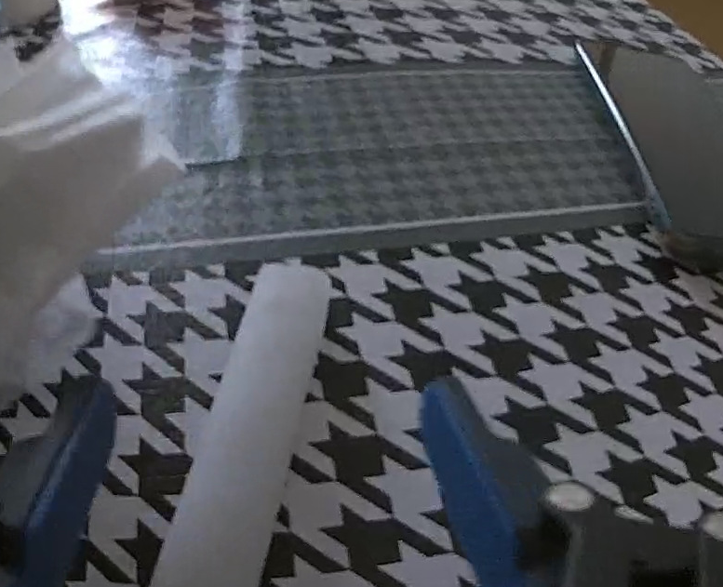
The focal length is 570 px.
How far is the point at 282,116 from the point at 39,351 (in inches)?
5.44

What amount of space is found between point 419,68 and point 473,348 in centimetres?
16.2

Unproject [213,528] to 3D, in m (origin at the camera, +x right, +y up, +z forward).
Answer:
(-0.031, -0.052, 0.115)

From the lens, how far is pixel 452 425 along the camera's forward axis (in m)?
0.100

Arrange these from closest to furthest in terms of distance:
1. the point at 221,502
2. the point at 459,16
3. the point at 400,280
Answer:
the point at 221,502 < the point at 400,280 < the point at 459,16

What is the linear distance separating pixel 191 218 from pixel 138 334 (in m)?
0.050

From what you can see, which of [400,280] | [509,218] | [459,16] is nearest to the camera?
[400,280]

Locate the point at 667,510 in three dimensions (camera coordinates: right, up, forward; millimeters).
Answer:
(84, -59, 131)

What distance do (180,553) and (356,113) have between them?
0.606ft

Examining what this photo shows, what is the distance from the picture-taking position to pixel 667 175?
0.202 metres

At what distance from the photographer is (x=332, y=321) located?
0.539 ft

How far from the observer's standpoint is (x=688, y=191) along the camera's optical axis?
197 millimetres

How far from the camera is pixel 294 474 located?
0.439 feet

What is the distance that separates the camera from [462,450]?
0.094 meters

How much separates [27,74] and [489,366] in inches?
6.14

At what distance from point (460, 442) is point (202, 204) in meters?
0.134

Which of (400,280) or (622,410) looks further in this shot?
(400,280)

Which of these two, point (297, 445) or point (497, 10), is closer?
point (297, 445)

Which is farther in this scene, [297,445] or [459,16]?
[459,16]

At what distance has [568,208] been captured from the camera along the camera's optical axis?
0.203 m

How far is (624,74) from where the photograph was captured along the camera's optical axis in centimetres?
25.5

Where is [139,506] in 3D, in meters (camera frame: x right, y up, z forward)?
(-0.052, -0.053, 0.124)

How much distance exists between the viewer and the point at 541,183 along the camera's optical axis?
0.211 metres
